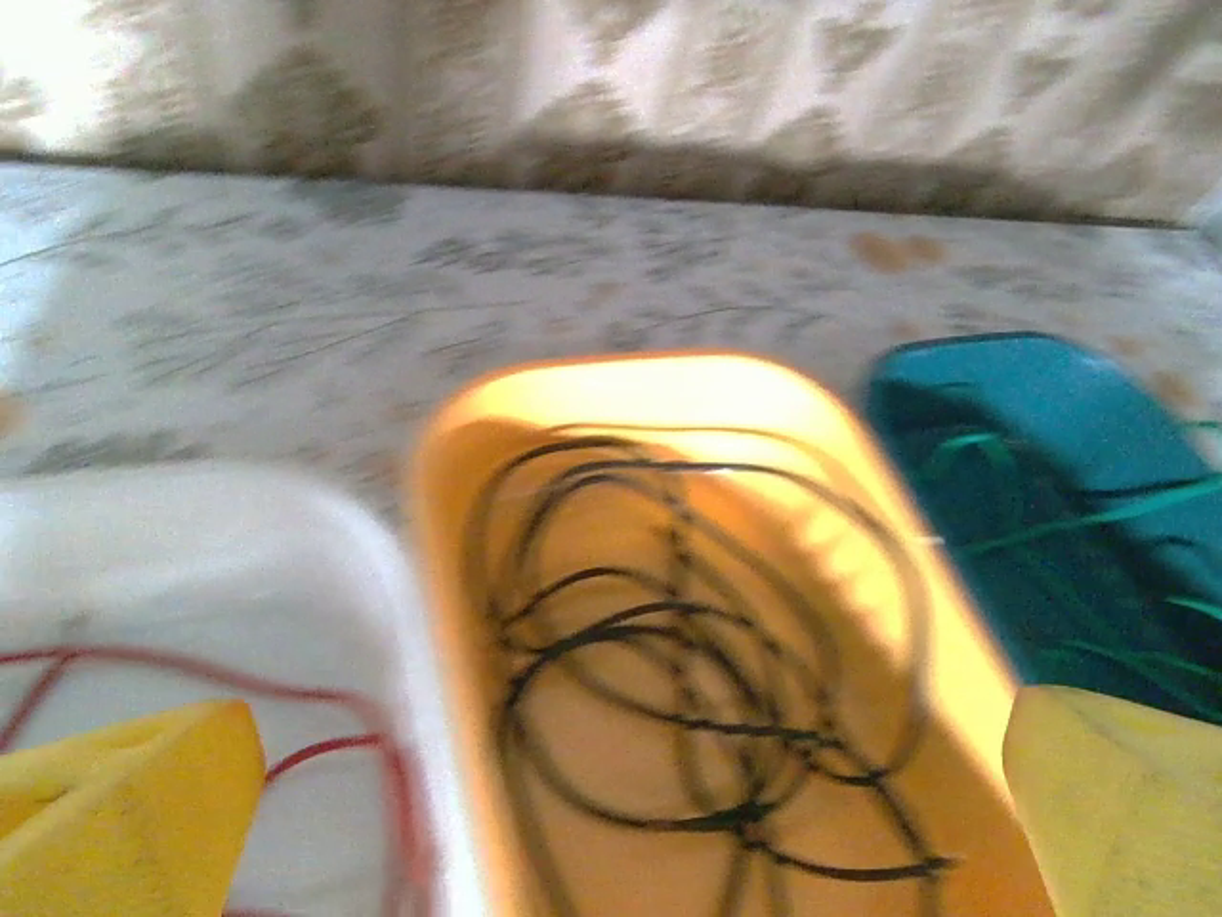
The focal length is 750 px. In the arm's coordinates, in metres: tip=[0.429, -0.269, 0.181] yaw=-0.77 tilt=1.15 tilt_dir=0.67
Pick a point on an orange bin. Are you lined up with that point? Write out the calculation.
Orange bin: pixel (913, 669)
Going straight down, the gripper lands at: (517, 869)
Offset right in the picture: about 0.138 m
Offset up in the picture: about 0.072 m
Picture right, in the arm's axes = (cos(yaw), sin(yaw)) = (cos(-0.77), sin(-0.77)) = (0.718, -0.696)
Picture up, in the arm's axes = (-sin(yaw), cos(yaw)) = (0.696, 0.718)
Move = offset right * picture right + offset up * picture up = 0.138 * (0.718, -0.696) + 0.072 * (0.696, 0.718) = (0.149, -0.044) m
Goal = tip + move = (0.429, -0.269) + (0.149, -0.044) = (0.578, -0.313) m
Distance to move = sqrt(0.149^2 + (-0.044)^2) = 0.155 m
Lined up (within 0.02 m)? 0.155 >= 0.02, so no
